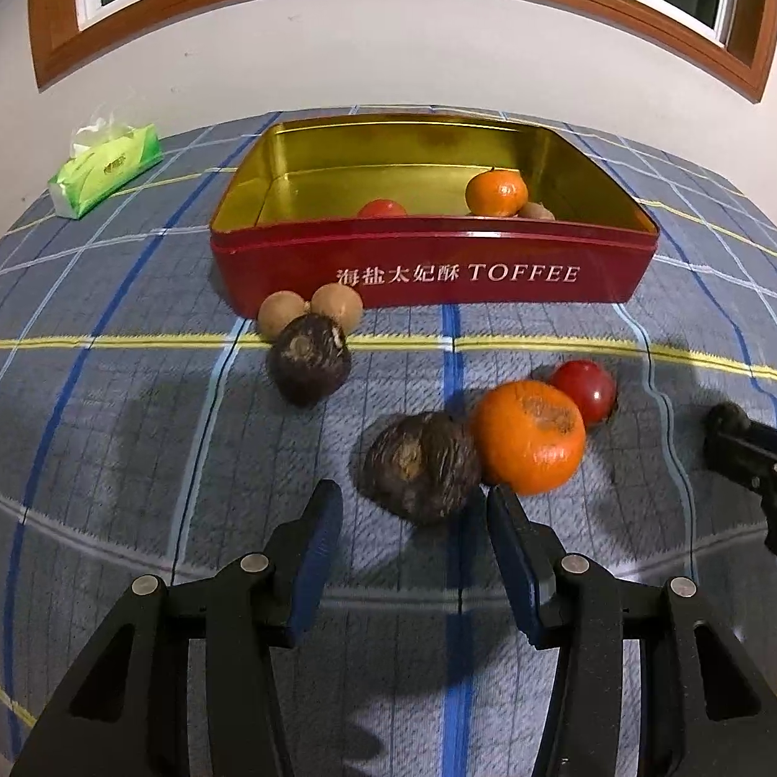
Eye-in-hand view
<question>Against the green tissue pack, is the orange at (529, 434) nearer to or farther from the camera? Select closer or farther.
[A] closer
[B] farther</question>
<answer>A</answer>
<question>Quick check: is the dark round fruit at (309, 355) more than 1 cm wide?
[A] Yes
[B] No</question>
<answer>A</answer>
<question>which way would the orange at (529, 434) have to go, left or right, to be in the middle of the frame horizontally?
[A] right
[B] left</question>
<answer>B</answer>
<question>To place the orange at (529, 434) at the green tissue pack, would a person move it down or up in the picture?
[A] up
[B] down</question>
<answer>A</answer>
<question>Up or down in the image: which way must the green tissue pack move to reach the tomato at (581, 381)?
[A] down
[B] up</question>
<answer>A</answer>
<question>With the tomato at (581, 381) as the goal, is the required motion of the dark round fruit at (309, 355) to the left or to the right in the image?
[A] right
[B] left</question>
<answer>A</answer>
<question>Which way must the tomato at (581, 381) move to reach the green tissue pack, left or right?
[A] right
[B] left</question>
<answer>B</answer>
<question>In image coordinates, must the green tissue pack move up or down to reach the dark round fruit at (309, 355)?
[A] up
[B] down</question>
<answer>B</answer>
